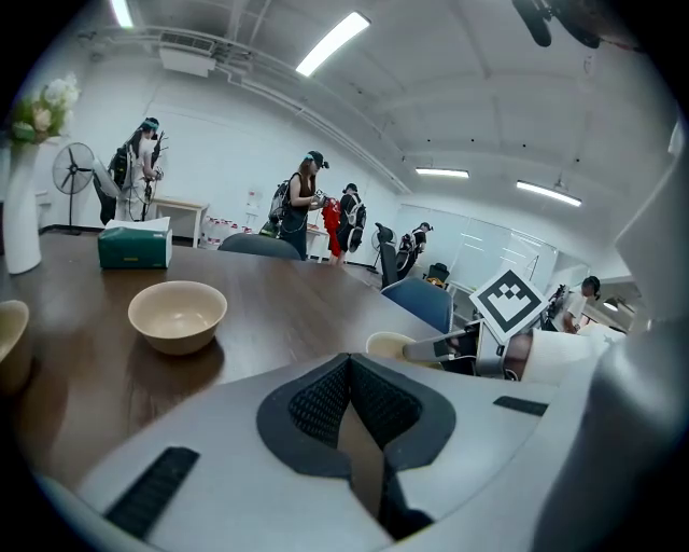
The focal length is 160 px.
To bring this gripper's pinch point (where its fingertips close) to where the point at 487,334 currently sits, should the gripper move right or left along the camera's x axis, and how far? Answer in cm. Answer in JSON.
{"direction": "right", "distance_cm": 13.7}

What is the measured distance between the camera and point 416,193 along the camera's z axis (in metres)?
4.410

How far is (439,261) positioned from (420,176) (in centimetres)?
272.8

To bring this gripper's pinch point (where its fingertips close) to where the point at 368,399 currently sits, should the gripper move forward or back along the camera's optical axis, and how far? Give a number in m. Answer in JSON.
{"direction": "back", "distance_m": 0.028}

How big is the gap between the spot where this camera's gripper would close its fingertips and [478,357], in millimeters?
132

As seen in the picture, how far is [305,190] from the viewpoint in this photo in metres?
1.461

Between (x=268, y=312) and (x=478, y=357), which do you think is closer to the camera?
(x=478, y=357)

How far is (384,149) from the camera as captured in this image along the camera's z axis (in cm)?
344.7

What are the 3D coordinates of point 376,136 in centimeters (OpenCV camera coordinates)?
(73.0, -330.1, 314.8)

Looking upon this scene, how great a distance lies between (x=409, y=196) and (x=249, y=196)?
170.83 inches

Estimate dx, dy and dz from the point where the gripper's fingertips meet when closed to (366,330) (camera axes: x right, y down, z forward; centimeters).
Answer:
(3.5, 6.0, 21.3)

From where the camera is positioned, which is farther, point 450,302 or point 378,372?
point 450,302

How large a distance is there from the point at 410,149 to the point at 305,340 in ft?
16.344

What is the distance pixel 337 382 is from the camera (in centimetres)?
8.8

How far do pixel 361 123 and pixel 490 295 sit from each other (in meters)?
4.259

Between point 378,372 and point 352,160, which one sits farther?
point 352,160

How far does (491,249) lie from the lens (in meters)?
3.083

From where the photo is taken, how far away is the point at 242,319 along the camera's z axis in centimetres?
22.5

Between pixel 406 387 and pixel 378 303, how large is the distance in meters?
0.434

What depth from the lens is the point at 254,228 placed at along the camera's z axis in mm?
2675

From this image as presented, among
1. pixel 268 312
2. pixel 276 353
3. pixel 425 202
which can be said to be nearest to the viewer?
pixel 276 353

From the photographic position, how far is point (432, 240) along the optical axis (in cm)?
406.0

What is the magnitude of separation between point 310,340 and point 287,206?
150.7 centimetres

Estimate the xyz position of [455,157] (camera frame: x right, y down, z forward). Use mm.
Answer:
(2665, -2835, 2979)

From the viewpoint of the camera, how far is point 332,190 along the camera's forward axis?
3367 millimetres

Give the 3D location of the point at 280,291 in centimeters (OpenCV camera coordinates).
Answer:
(-14.8, 3.7, 35.5)

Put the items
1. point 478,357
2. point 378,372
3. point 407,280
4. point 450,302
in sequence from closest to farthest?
point 378,372 → point 478,357 → point 450,302 → point 407,280
